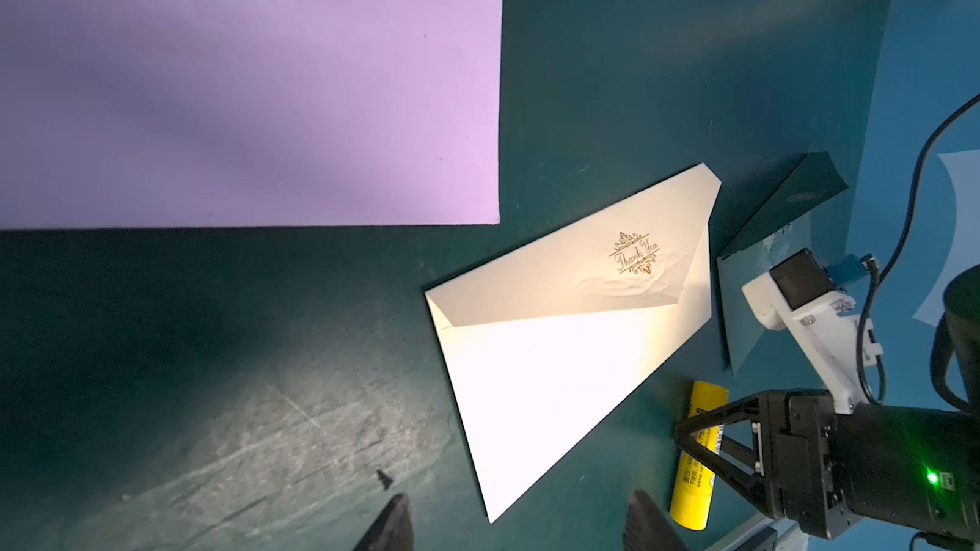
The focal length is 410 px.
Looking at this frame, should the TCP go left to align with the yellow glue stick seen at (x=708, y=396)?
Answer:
no
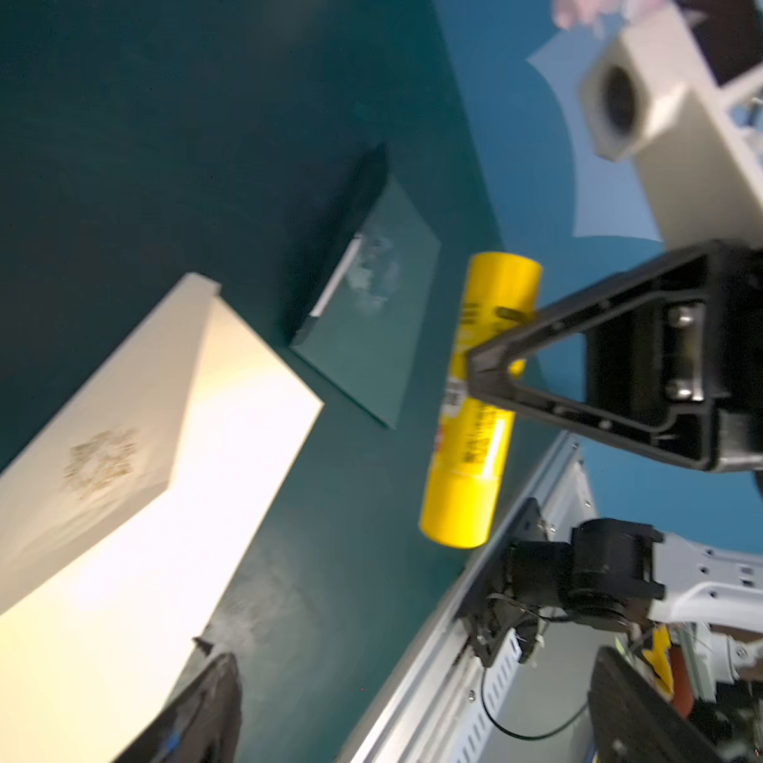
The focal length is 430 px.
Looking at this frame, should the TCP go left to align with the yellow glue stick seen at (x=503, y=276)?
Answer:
no
